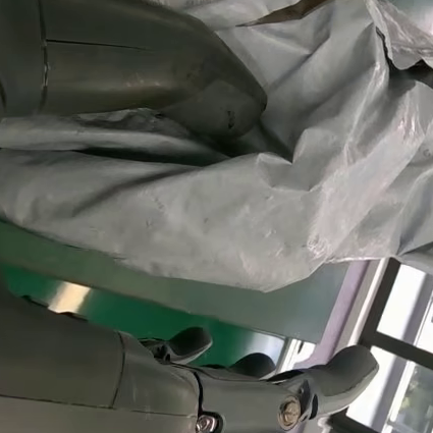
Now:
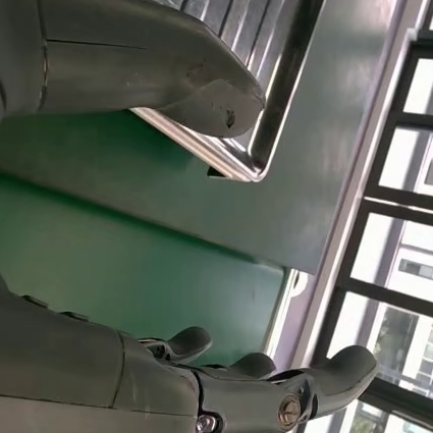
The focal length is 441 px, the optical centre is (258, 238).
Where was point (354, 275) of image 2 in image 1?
[380, 329]
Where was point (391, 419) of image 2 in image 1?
out of view
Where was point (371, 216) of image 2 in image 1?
[402, 268]
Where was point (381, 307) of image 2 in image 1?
[410, 363]
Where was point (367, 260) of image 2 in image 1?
[395, 314]
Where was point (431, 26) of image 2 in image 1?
out of view
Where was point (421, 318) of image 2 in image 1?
out of view
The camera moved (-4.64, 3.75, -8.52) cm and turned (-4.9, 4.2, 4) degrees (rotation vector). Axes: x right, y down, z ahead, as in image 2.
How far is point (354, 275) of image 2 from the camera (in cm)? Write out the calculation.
Match in image 1: (380, 329)
Lens distortion: small
Without the rotation = (380, 329) rotated by (4.9, -4.2, -4) degrees = (349, 282)
Disparity in y = 282 - 275 = 7 px, too small to triangulate
Estimated depth ~ 324.3 cm
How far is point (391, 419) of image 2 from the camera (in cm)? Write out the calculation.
Match in image 1: out of view, so can't triangulate
Estimated depth ~ 289.7 cm
